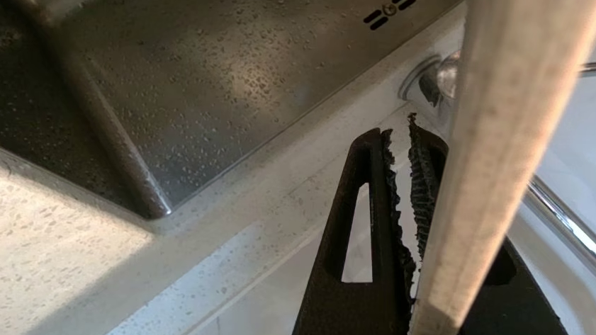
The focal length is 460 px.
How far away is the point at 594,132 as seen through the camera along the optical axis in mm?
426

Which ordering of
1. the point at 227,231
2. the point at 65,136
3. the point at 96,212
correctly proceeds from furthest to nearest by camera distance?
the point at 227,231 → the point at 65,136 → the point at 96,212

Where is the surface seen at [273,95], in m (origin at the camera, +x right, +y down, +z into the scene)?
(-0.019, -0.058, 0.369)

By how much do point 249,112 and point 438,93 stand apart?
152 mm

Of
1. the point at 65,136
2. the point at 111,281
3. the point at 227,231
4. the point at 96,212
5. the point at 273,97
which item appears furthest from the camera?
the point at 227,231

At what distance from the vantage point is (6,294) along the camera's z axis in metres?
0.265

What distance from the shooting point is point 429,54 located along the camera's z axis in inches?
14.85

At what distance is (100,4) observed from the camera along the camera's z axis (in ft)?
1.316

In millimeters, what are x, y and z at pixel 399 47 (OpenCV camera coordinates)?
(84, -100, 373)

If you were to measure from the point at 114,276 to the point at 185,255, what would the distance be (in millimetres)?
64

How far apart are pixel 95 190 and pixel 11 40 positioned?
0.133m

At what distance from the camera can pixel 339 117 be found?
0.368 meters

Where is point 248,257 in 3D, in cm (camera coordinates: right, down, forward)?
(-4.4, 8.1, 42.2)

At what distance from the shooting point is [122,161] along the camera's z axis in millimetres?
352

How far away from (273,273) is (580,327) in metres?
0.278

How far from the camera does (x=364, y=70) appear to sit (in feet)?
1.211

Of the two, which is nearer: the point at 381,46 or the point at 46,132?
the point at 46,132

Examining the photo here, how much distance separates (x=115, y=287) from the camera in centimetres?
34.8

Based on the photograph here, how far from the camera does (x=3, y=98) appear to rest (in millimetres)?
253

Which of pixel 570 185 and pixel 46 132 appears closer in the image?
pixel 46 132

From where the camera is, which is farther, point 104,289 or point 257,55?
point 257,55

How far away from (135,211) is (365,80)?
0.642 feet

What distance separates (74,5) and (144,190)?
174 millimetres
